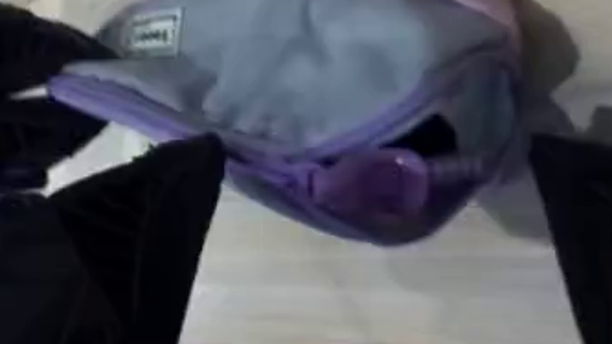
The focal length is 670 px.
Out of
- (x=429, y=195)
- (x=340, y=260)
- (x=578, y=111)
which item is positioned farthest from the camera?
(x=340, y=260)

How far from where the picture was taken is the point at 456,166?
0.663 ft

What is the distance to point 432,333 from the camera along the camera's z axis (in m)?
0.293

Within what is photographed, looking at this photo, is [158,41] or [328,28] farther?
[158,41]

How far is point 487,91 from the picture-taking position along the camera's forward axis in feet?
0.678

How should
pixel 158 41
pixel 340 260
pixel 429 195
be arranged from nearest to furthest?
pixel 429 195 < pixel 158 41 < pixel 340 260

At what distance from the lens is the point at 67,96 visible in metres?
0.282

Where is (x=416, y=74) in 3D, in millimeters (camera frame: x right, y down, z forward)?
(32, -28, 192)

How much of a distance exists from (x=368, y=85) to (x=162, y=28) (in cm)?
13.0

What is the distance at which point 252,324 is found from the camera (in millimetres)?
385

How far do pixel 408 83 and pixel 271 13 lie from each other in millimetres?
80

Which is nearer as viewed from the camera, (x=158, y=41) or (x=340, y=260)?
(x=158, y=41)

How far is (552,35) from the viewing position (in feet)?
0.734

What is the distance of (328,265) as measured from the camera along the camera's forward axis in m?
0.331

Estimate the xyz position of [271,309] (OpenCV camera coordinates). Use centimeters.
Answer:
(-1.8, 7.3, 37.1)

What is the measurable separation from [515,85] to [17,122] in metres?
0.211

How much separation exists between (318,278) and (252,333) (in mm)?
71

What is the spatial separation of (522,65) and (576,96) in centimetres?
2.2

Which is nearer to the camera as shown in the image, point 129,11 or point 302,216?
point 302,216

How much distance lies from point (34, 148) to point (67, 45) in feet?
0.155

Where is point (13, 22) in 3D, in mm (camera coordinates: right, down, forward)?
(-126, -65, 300)

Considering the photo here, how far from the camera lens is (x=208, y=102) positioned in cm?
24.5

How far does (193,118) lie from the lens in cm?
24.1
